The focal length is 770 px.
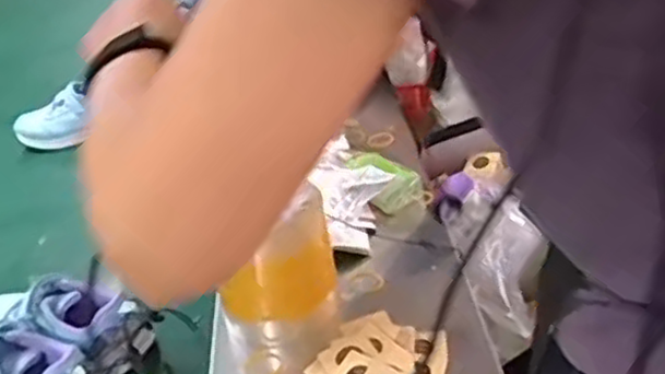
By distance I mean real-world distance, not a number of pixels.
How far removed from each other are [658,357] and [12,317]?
543mm

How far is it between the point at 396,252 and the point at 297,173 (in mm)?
435

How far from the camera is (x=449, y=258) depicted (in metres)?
0.77

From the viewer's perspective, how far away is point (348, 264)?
2.609ft

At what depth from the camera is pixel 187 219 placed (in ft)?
1.10

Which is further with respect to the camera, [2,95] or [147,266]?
[2,95]

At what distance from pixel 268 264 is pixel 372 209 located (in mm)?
204

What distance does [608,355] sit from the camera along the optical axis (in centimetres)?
45.8

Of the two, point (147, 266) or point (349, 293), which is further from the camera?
point (349, 293)

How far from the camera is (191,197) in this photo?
0.33 meters

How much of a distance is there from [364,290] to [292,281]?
100mm

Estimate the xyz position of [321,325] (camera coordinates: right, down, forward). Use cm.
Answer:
(-0.9, 12.1, 69.7)

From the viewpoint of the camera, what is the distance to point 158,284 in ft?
1.12

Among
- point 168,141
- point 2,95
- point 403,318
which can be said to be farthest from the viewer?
point 2,95

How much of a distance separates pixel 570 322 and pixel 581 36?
0.22 metres

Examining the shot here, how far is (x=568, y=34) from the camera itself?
34.1 cm

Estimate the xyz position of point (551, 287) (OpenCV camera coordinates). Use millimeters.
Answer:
(150, 68, 526)

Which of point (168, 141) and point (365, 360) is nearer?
point (168, 141)

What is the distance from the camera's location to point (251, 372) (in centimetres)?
69.9

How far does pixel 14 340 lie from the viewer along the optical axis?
27.52 inches

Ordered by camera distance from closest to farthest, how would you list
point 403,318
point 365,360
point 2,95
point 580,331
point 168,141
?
point 168,141 → point 580,331 → point 365,360 → point 403,318 → point 2,95

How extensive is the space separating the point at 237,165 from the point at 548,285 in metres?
0.29

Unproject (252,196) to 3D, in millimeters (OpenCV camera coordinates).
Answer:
(-33, 4, 333)
